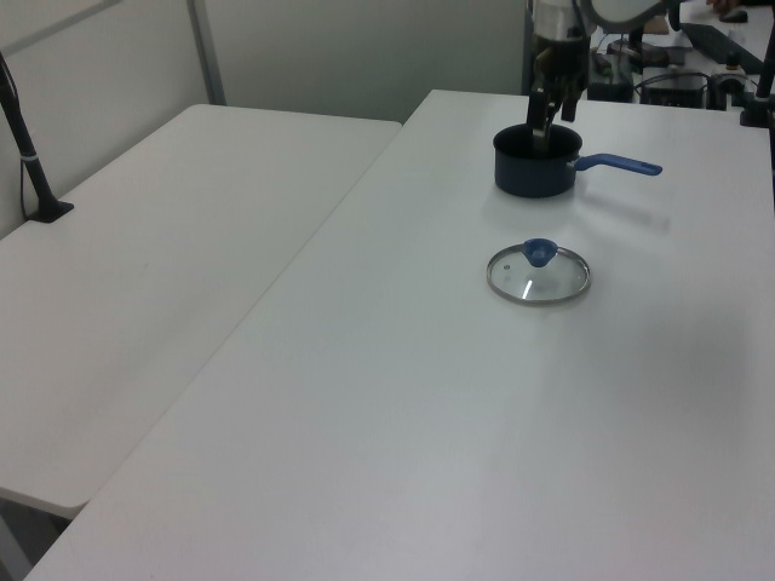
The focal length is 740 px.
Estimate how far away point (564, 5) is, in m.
0.979
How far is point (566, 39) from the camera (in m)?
1.009
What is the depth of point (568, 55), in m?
1.030
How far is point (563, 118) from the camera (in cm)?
118.3
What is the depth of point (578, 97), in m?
1.148
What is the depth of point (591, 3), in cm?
87.9
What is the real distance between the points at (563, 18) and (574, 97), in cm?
17.5
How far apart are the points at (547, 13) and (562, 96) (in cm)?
12.9
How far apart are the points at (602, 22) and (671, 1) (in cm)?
7.9
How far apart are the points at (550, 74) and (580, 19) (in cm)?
8.9
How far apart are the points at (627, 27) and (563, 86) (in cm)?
19.7
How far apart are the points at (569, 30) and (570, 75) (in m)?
0.071
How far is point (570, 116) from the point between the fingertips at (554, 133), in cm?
4.5
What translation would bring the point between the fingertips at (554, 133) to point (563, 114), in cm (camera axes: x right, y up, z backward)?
2.0, 3.5, -2.1
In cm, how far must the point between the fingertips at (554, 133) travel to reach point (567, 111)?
4.7
